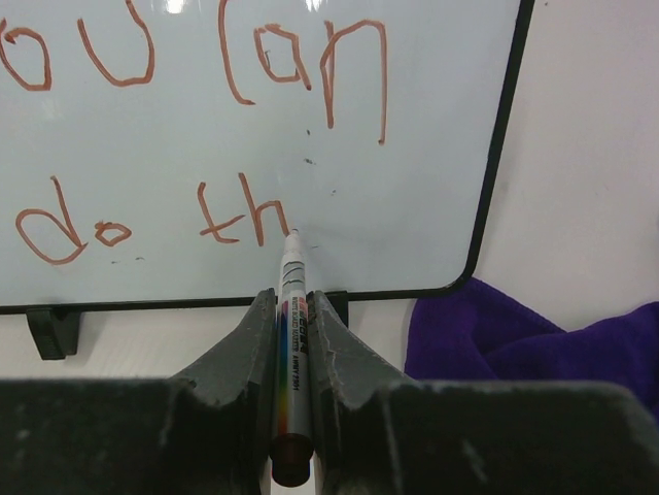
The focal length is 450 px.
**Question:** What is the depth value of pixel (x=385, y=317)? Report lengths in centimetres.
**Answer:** Somewhere near 27.5 centimetres.

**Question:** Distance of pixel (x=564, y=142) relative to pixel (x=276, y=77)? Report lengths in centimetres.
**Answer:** The distance is about 26.0 centimetres.

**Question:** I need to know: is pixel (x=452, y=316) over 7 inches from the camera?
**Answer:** Yep

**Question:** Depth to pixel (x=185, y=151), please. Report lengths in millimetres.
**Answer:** Maybe 199 millimetres.

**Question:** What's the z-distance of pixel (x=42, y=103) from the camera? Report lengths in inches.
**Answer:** Looks like 7.1 inches.

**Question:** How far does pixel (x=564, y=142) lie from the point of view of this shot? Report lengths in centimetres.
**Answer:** 35.1 centimetres, roughly.

